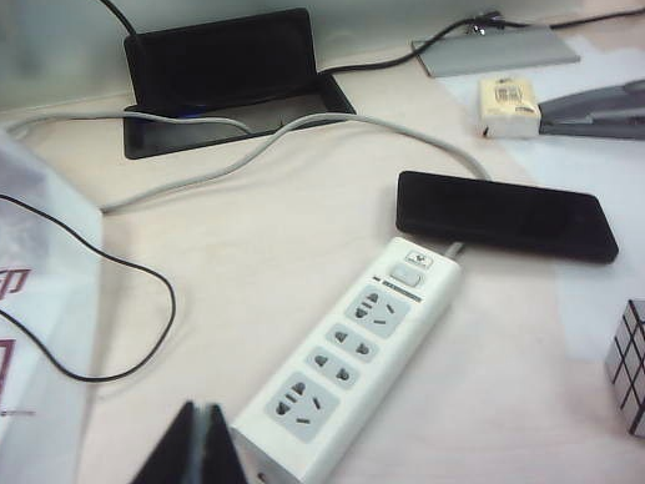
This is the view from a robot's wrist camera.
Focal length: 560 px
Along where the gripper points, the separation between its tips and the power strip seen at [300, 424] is 159 millimetres.
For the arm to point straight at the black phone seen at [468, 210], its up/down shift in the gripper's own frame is 171 millimetres down.
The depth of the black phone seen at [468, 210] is 480 millimetres.
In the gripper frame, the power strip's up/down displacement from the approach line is 204 millimetres down.
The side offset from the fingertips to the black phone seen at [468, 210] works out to 185 millimetres to the right.
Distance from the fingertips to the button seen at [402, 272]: 342 millimetres.
